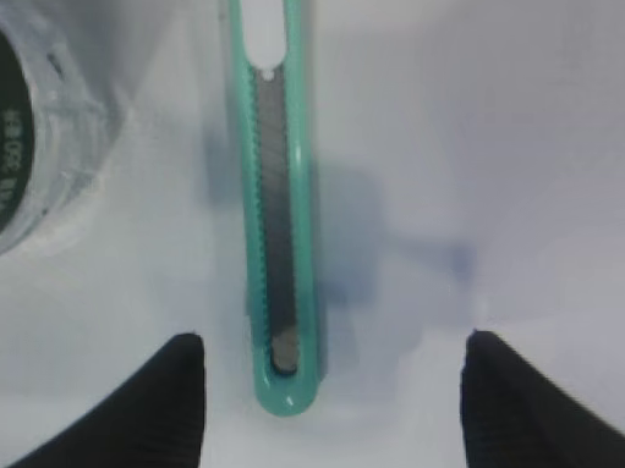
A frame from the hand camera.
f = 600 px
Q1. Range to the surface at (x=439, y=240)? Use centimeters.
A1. 14.2 cm.

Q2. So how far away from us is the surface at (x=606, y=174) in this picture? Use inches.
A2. 5.4 in.

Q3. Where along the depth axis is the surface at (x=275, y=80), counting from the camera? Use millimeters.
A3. 135 mm.

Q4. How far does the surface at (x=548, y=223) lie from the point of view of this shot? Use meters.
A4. 0.140 m.

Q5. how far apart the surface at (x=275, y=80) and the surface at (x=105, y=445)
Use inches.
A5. 3.3 in.

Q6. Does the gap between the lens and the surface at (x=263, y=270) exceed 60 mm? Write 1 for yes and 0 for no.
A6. 1

